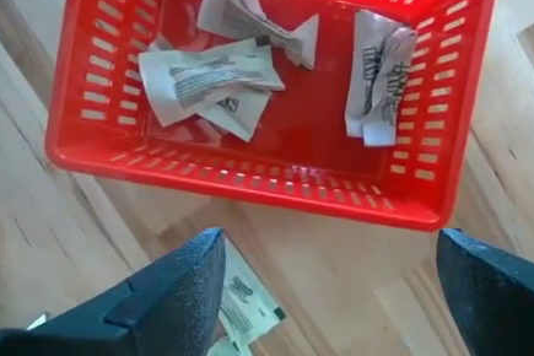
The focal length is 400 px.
how far is the small square red plastic bin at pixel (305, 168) in front of gripper along the direction its pointing
Tell me briefly.
Answer: Around 0.094 m forward.
Looking at this frame, how far are the fingertips from the packet at pixel (233, 19)? Answer in a sentence.
Answer: It's 0.126 m.
What's the lateral misalignment of the small square red plastic bin relative to the jaws? Answer in a sentence.
Answer: I'd say 0.008 m left.
